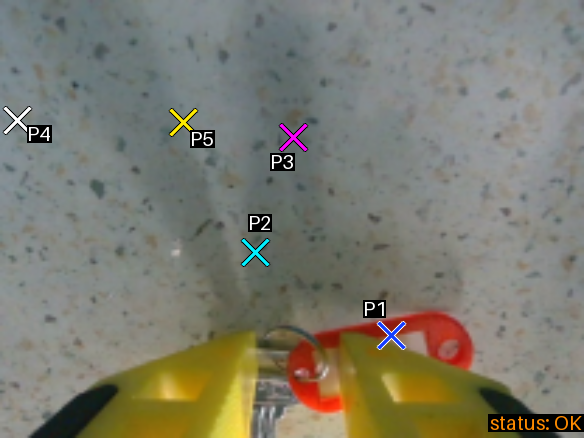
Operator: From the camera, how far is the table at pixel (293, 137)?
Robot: roughly 0.077 m
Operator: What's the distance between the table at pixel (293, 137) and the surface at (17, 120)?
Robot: roughly 0.059 m
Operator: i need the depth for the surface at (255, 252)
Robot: roughly 0.086 m
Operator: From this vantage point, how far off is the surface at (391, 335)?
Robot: roughly 0.093 m
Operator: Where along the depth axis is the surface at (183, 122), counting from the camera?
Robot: roughly 0.075 m
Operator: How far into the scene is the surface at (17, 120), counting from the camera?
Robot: roughly 0.075 m
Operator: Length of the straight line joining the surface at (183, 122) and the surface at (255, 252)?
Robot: roughly 0.034 m
